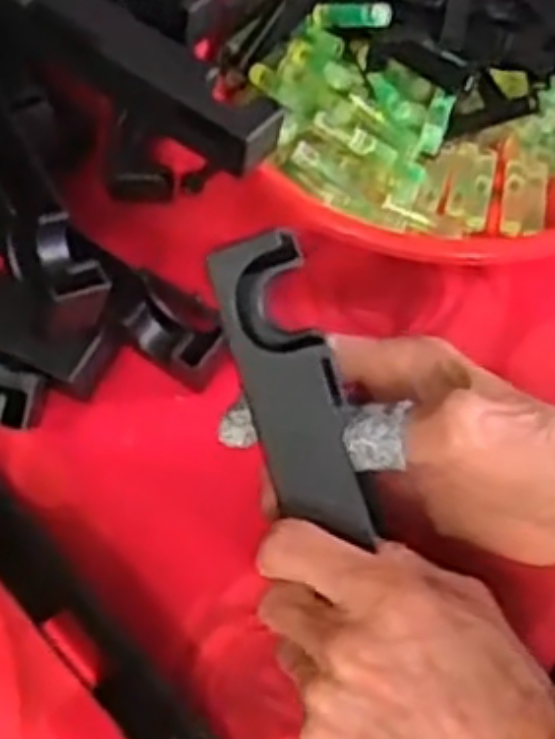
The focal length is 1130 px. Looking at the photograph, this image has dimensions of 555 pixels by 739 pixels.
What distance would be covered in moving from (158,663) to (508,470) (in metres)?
0.159

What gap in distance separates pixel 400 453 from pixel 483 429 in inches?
1.15

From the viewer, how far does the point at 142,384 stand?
1.646ft

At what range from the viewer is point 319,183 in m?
0.511

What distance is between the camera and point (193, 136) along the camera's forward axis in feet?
1.606

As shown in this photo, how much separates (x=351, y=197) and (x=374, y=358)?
0.121 meters

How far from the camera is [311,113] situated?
1.708ft

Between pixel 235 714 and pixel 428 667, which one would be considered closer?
pixel 428 667

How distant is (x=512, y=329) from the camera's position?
0.493m

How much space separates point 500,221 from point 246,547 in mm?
190

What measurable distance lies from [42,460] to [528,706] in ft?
0.757

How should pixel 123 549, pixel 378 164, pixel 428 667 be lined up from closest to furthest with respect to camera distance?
pixel 428 667, pixel 123 549, pixel 378 164

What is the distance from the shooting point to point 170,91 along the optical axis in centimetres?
49.0

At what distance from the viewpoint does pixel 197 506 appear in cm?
47.1

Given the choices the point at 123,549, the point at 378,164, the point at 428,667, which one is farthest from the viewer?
the point at 378,164

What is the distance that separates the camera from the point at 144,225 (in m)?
0.558

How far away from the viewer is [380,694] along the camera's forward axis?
350mm

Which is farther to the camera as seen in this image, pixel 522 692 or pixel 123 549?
pixel 123 549

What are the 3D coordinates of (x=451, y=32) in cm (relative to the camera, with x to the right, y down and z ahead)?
(8.0, -15.2, 52.6)

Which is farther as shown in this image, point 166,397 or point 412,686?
point 166,397

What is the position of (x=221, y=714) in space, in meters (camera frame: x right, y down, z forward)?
(-0.022, 0.131, 0.421)

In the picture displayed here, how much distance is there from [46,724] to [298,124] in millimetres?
280

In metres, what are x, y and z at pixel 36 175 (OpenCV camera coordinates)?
(-0.096, -0.077, 0.469)
